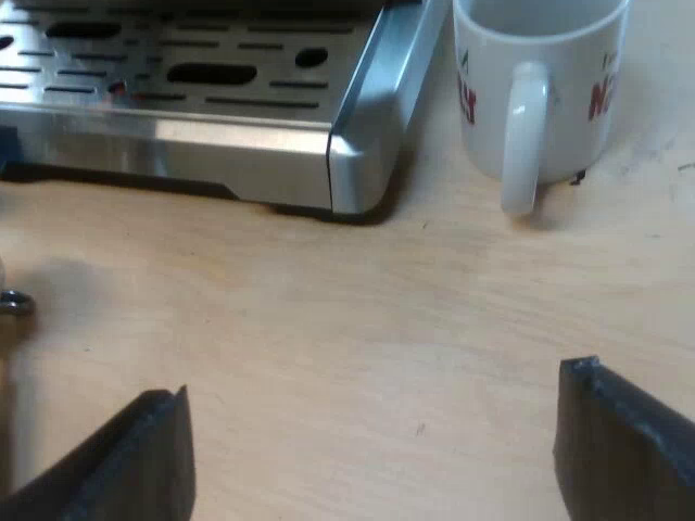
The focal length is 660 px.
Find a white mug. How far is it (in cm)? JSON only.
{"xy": [532, 87], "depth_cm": 29.3}
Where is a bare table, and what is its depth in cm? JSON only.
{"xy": [326, 347], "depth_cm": 32.9}
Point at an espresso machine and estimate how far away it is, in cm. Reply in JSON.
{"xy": [217, 141], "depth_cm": 35.3}
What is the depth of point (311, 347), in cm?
33.0
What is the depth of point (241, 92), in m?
0.365
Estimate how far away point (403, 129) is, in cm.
37.1
